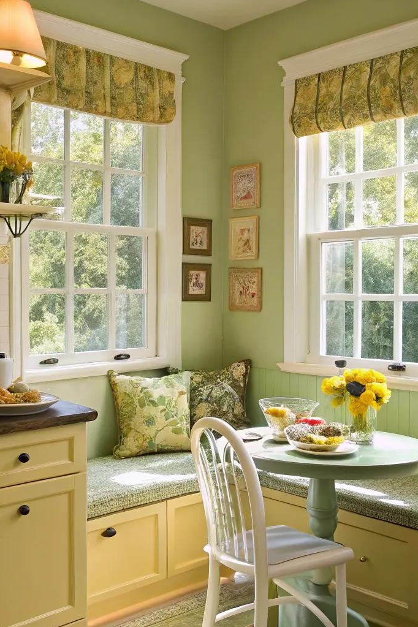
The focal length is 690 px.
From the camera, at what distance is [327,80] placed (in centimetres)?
355

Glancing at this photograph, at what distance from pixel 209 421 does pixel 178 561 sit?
47.2 inches

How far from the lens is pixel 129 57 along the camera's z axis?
3635 millimetres

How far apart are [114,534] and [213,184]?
213 cm

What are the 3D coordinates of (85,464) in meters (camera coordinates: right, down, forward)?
(-0.39, 0.48, 2.18)

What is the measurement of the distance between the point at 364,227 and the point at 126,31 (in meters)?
1.58

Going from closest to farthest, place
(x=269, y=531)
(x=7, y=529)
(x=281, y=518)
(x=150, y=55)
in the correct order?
(x=7, y=529)
(x=269, y=531)
(x=281, y=518)
(x=150, y=55)

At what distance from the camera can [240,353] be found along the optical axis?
407 cm

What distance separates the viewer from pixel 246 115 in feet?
13.2

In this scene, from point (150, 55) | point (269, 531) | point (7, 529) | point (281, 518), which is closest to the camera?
point (7, 529)

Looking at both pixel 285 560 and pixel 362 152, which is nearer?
pixel 285 560

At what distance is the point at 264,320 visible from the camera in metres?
3.93

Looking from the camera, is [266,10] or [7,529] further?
[266,10]

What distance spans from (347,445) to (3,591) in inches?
50.9

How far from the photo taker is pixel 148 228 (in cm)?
383

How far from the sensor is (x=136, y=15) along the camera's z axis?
371cm

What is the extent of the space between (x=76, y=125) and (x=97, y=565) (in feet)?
6.86

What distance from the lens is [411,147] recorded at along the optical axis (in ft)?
10.9

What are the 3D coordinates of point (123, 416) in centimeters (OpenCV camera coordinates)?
(-43, 52, 346)

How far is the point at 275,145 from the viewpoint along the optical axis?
3867mm

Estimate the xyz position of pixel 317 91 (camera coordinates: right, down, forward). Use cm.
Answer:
(55, -112, 359)

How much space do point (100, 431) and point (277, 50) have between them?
225 centimetres
